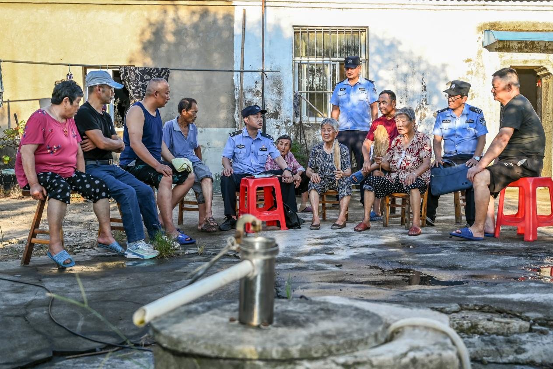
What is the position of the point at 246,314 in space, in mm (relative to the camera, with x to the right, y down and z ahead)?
(-104, 445, 2039)

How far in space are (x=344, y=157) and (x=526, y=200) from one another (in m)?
2.27

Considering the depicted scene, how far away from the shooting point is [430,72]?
12.1 meters

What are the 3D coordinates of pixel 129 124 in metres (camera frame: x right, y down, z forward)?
(-1.46, -0.59, 5.89)

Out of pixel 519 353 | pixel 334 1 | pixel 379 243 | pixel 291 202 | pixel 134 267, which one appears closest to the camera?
pixel 519 353

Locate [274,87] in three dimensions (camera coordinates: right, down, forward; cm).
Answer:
(-3, -195, 1197)

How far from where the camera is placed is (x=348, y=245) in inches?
231

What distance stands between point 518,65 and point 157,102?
8.98 metres

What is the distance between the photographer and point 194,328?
1.98m

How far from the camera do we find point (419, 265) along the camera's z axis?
4836mm

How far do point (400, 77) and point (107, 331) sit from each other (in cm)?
1003

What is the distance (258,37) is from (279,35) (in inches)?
16.6

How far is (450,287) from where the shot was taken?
396 centimetres

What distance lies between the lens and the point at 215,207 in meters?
9.59

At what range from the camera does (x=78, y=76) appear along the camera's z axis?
12.1 meters

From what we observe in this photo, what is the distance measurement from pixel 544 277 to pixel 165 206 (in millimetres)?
3565

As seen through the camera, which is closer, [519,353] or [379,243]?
[519,353]

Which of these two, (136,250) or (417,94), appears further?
(417,94)

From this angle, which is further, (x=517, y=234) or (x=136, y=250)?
(x=517, y=234)

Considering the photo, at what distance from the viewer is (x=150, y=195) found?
566 cm

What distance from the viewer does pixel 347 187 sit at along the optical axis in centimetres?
725

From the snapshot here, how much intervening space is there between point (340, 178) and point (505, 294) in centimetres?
373

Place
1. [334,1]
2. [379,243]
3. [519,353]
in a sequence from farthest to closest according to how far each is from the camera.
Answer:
[334,1] > [379,243] > [519,353]
